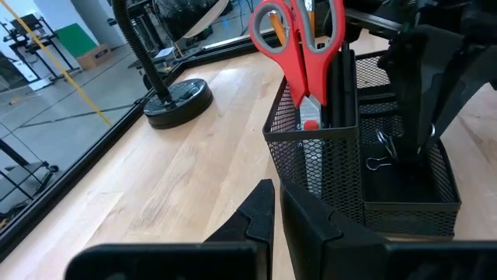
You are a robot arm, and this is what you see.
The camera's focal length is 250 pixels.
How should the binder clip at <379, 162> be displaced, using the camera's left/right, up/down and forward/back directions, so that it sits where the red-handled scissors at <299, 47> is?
Left by 3.1 inches / up by 3.5 inches / back by 1.5 inches
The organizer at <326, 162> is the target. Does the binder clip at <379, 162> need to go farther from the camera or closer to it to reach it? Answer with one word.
Closer
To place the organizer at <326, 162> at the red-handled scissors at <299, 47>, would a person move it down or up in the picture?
Up
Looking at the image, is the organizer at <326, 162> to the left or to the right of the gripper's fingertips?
Right
